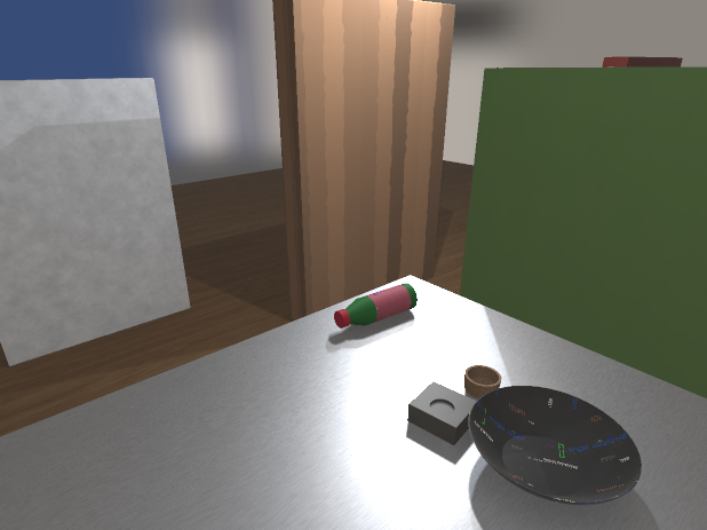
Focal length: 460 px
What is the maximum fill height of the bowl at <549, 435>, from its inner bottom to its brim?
4.0 cm
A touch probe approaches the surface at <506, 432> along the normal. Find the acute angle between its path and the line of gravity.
37 degrees
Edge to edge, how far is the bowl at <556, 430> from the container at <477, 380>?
3.5 cm
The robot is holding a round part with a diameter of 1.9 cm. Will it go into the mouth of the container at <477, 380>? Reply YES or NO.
YES
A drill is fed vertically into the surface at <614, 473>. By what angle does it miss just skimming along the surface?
48 degrees
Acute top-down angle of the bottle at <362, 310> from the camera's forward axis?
54 degrees
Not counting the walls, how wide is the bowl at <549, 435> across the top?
16.9 cm
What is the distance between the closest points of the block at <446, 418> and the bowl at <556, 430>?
1.3 cm
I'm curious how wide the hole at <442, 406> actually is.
3.0 cm
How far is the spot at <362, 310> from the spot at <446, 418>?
26.5 cm
